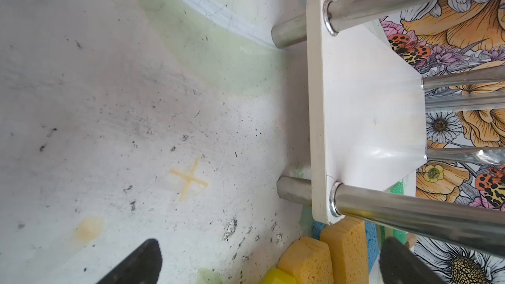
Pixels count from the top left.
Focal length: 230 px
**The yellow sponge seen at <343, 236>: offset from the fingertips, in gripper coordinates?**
8.4cm to the right, 13.8cm down, 11.6cm forward.

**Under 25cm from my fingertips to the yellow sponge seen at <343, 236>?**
Yes.

